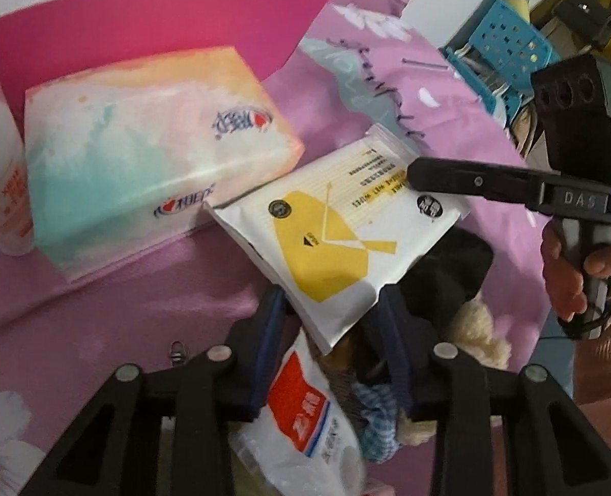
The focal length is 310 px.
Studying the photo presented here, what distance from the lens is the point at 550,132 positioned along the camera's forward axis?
0.162m

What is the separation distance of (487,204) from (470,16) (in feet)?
2.118

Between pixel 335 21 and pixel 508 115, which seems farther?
pixel 508 115

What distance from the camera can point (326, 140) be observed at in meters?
0.221

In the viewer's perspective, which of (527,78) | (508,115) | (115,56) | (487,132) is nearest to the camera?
(115,56)

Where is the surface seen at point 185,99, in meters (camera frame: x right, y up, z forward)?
(-0.054, 0.063, 0.119)

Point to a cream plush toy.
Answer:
(475, 328)

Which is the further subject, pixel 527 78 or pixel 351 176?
pixel 527 78

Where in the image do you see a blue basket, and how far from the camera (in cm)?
(506,43), 52.8 cm

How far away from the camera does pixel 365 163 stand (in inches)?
6.67

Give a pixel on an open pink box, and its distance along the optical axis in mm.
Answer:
(165,18), 109 mm

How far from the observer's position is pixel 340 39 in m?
0.291

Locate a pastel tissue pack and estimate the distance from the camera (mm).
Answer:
(150,150), 105 mm

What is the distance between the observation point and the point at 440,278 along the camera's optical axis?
0.141m

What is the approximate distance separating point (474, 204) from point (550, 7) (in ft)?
3.401

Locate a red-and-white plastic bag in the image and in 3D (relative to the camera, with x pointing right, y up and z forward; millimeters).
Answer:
[308, 420], at (0, -65, 105)

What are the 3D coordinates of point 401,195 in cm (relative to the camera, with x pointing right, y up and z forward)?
(5.1, 2.8, 15.9)

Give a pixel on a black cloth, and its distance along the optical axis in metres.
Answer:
(450, 272), 0.146 metres

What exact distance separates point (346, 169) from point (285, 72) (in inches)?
5.09

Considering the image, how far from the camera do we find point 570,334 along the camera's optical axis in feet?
0.567

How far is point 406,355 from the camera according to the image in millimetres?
80

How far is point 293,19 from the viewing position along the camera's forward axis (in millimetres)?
154

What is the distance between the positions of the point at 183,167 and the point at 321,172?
0.075 m
